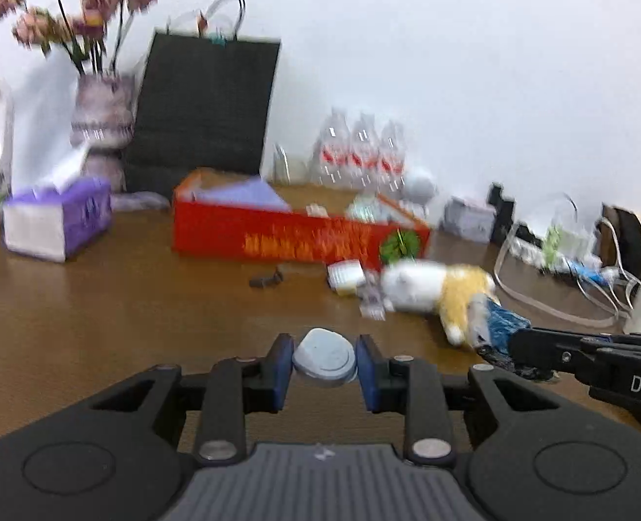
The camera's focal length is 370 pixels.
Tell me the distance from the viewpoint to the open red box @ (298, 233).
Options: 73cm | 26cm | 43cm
43cm
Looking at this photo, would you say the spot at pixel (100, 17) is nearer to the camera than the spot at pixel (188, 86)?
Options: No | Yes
Yes
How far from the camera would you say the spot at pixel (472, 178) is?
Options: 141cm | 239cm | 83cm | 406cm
83cm
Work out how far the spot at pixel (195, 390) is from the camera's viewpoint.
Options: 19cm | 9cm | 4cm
9cm
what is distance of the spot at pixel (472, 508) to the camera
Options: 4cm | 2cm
4cm
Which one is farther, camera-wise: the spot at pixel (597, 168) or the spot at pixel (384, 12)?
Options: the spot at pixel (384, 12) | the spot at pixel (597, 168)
the spot at pixel (597, 168)
